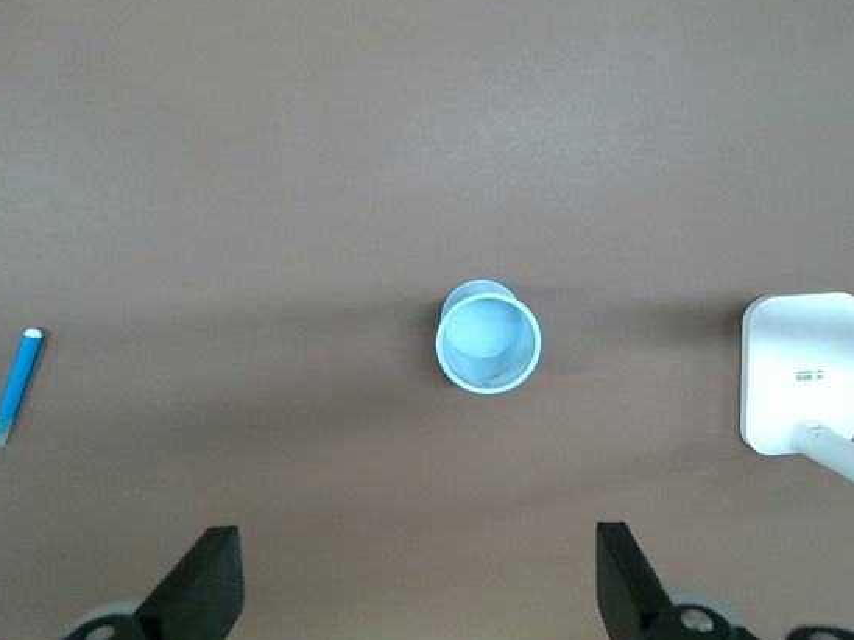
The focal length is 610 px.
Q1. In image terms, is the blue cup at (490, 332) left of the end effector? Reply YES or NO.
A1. NO

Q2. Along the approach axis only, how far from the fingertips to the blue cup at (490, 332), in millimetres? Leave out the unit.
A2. 425

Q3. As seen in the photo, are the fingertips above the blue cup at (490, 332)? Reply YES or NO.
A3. NO

